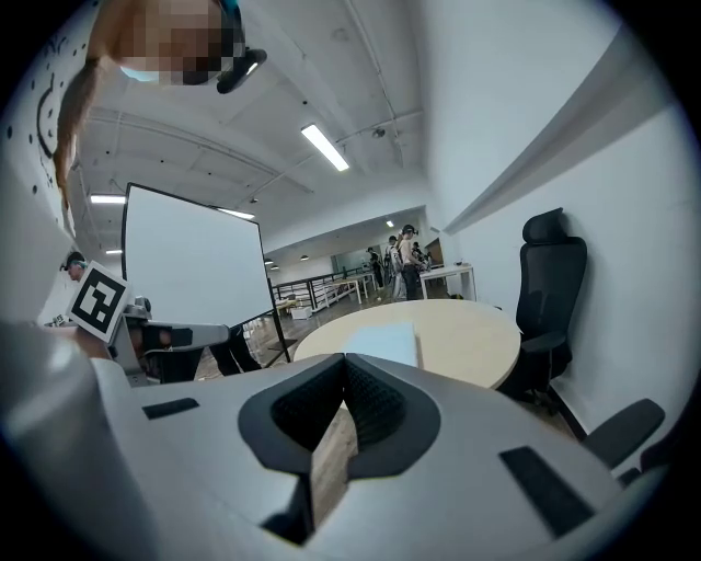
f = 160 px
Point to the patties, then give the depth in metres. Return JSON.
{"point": null, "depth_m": null}
Between the folder and the surface at column 215, row 159, which is further from where the shot was taken? Return JSON.
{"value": "surface at column 215, row 159"}
What's the difference between how far the surface at column 314, row 290 is and how far the surface at column 408, row 144 is from the camera in metres? A rough figure will do. Return JSON.
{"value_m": 2.6}
I need to know which of the surface at column 482, row 290 and the surface at column 274, row 212 is farther from the camera. Return JSON.
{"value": "surface at column 274, row 212"}
